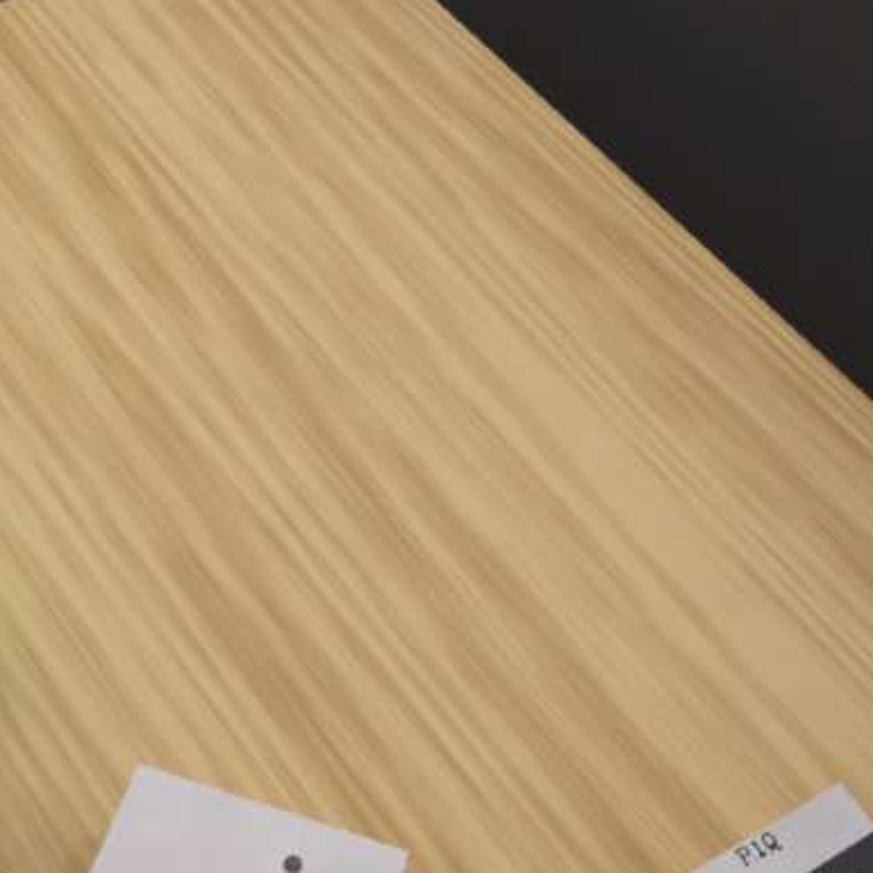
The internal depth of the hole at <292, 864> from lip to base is 0.009 m.
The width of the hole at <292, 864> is 0.006 m.
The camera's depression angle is 51 degrees.
